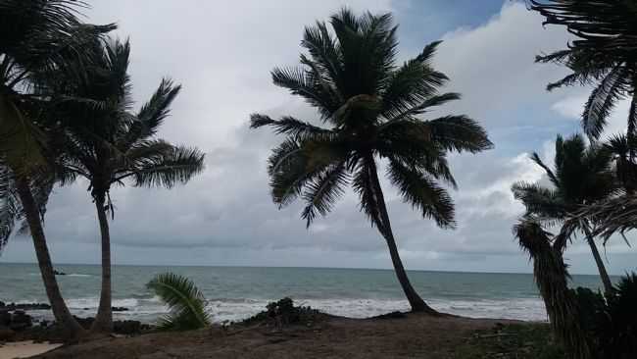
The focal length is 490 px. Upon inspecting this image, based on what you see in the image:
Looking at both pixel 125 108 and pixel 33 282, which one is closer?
pixel 125 108

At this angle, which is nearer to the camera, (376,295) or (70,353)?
(70,353)

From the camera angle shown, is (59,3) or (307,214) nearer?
(59,3)

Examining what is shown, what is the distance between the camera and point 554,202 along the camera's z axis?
2019 cm

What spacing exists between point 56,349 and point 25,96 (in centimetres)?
556

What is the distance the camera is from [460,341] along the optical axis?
869 cm

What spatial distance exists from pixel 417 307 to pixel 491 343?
546 cm

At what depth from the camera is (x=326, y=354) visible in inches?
327

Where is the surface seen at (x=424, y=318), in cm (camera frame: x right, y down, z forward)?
(259, 338, 1202)

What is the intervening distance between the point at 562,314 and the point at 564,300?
0.13 meters

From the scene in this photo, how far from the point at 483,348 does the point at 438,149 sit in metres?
7.14

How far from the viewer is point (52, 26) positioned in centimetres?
1043

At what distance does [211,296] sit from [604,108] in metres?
36.2

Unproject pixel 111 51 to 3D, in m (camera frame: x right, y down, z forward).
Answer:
(-5.92, -3.65, 14.08)

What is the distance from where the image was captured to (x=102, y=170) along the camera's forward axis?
13.8 meters

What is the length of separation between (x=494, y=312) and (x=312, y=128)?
68.0 feet

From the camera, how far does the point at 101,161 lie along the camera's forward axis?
13750 mm

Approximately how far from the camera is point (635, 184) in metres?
7.18

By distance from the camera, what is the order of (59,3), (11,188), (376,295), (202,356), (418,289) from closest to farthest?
1. (202,356)
2. (59,3)
3. (11,188)
4. (376,295)
5. (418,289)

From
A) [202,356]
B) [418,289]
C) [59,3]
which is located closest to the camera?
[202,356]

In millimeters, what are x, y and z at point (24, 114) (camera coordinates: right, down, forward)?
(-6457, -1434, 10852)

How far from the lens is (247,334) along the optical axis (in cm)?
1010

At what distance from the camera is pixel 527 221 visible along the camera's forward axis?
4.62 meters
